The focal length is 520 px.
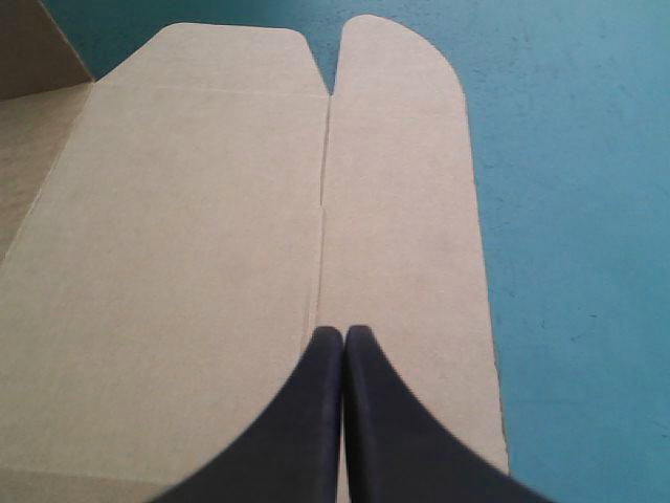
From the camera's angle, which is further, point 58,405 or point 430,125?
point 430,125

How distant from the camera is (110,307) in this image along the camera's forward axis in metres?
0.298

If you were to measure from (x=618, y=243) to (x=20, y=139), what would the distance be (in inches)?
16.17

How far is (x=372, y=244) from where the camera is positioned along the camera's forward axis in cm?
31.8

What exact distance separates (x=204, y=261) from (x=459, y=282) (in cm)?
15.2

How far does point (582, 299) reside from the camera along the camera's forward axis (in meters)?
0.292

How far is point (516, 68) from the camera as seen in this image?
40.8cm

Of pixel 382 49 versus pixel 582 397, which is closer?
pixel 582 397

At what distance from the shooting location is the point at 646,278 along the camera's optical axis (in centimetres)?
29.7

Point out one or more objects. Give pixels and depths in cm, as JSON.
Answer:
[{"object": "box", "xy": [210, 210], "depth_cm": 33.7}]

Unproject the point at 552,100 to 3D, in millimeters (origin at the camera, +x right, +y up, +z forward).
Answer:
(161, 94, 385)

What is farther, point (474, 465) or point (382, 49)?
point (382, 49)

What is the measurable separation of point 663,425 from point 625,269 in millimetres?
87

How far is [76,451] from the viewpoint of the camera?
254 millimetres

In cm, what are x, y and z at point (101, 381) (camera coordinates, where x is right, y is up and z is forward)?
(-12.2, -8.1, 27.3)

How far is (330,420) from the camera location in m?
0.080

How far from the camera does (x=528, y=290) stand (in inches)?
11.66

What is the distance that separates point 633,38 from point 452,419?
1.139 ft
